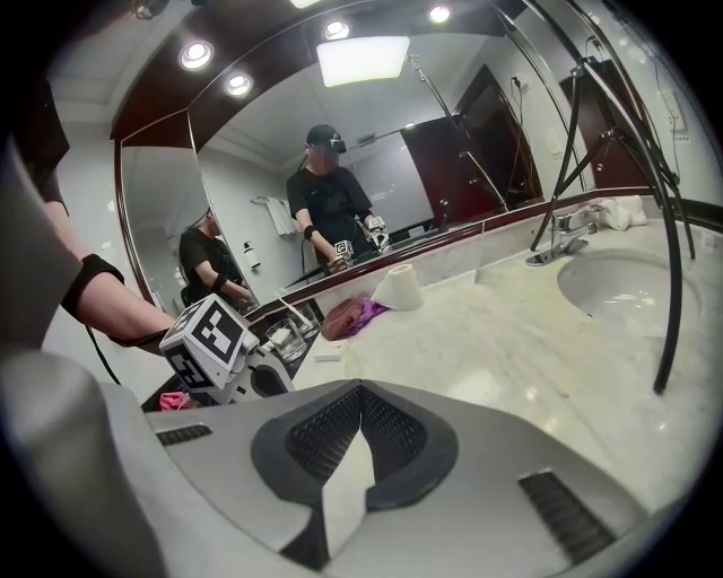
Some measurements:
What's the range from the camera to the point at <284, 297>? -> ~56.7 cm.
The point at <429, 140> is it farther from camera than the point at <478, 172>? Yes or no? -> Yes.
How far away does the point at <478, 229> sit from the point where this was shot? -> ~42.0 cm.
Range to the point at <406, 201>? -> ~229.4 cm.
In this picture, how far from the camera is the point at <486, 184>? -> ~55.1 cm.
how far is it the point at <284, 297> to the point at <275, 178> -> ~168.5 cm.
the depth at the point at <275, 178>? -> ~149.4 cm.
